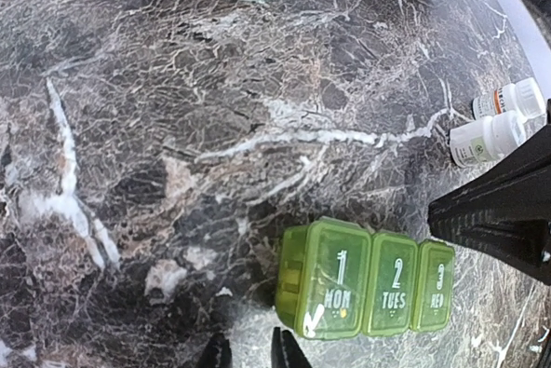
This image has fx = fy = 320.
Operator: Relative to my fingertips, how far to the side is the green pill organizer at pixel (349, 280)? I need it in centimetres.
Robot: right 3.3 cm
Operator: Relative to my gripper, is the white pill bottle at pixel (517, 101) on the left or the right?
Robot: right
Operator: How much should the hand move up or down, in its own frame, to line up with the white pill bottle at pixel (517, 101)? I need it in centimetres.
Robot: up 6.6 cm
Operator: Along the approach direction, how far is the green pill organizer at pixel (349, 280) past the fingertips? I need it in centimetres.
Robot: roughly 1.6 cm
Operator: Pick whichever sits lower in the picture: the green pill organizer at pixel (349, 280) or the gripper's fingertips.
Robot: the gripper's fingertips
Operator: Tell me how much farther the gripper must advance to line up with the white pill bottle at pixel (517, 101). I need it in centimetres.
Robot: roughly 11.9 cm
